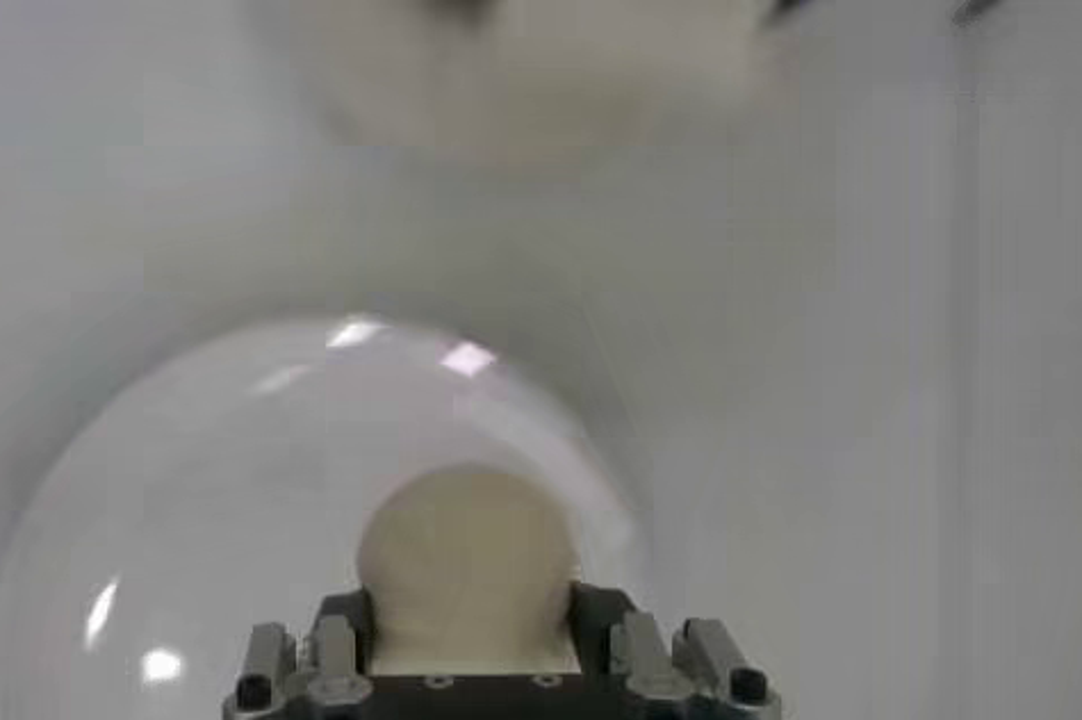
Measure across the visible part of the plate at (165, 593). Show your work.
Actual span ≈ 29.1 cm
Opposite edges: (1, 689), (565, 410)
Span in the image = √((565 − 1)² + (689 − 410)²) = 629 px
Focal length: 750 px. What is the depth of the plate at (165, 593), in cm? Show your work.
Depth = focal length × actual span ÷ span in the image = 750 × 29.1 ÷ 629 = 34.7 cm
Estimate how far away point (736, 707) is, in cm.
15.0
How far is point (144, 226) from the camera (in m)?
0.366
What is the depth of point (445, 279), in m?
0.394
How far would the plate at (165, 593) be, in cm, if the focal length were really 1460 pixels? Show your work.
Depth = focal length × actual span ÷ span in the image = 1460 × 29.1 ÷ 629 = 67.5 cm
